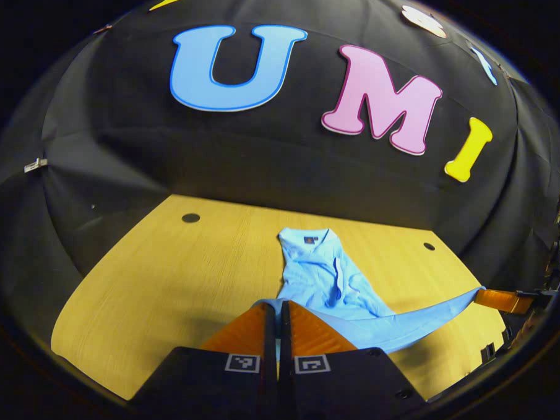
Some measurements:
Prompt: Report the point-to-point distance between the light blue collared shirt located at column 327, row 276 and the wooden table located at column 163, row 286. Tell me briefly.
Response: Estimated: 30.7 cm.

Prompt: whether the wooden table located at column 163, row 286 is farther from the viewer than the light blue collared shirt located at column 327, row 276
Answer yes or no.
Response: no

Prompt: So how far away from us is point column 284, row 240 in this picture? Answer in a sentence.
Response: It's roughly 46.9 cm from the lens.

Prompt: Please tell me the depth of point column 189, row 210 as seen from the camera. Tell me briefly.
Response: Depth: 53.2 cm.

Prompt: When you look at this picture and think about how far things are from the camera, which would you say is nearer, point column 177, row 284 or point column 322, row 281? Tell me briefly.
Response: Point column 177, row 284, I think.

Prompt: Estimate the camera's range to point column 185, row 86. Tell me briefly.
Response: About 35.2 cm from the camera.

